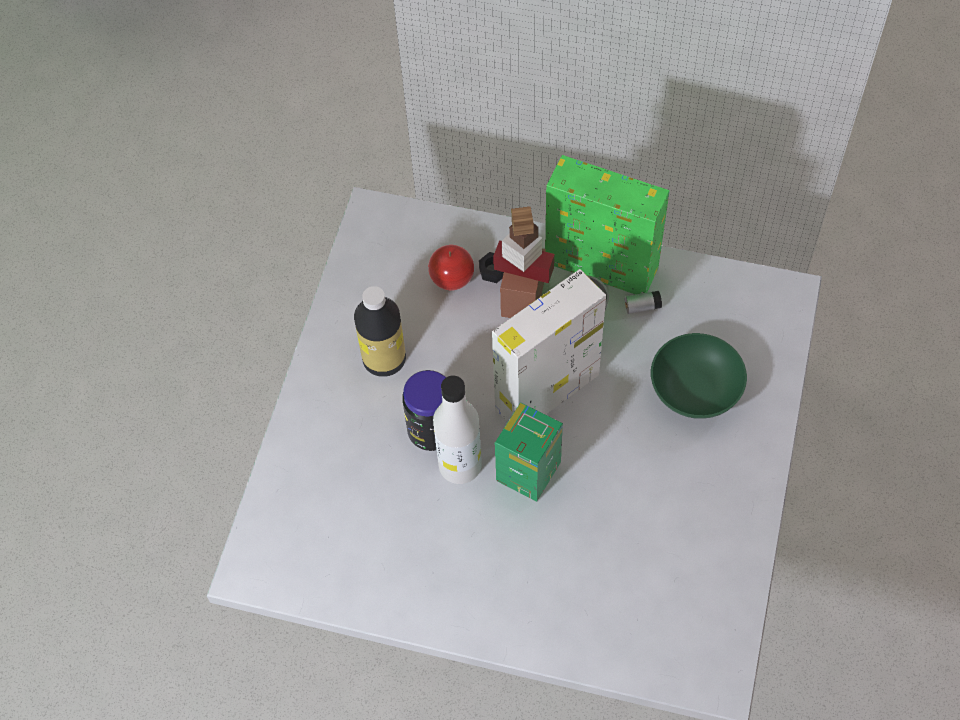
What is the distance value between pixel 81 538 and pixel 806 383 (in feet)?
4.83

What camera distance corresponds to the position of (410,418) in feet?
6.48

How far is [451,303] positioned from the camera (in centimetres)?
216.5

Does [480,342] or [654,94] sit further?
[654,94]

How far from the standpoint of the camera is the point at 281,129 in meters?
3.31

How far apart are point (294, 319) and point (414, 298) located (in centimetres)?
94.2

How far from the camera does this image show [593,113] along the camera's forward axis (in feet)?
8.02

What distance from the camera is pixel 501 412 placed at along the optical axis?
2061 mm

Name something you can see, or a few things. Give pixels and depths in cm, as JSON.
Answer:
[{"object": "bottle", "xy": [457, 434], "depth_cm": 189.5}, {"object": "nut", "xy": [488, 273], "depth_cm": 216.5}]

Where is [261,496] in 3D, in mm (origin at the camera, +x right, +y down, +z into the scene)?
(-302, 189, 2021)

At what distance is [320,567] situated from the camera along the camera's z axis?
1.97m

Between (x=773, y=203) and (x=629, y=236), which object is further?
(x=773, y=203)

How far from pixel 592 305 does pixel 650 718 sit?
3.404 ft

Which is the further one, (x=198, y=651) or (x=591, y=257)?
(x=198, y=651)

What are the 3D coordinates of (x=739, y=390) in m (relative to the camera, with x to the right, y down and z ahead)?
(0.364, 0.043, 2.050)

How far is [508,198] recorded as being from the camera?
8.921ft

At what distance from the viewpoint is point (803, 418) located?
2.92 m

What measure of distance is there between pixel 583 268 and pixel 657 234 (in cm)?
15.2
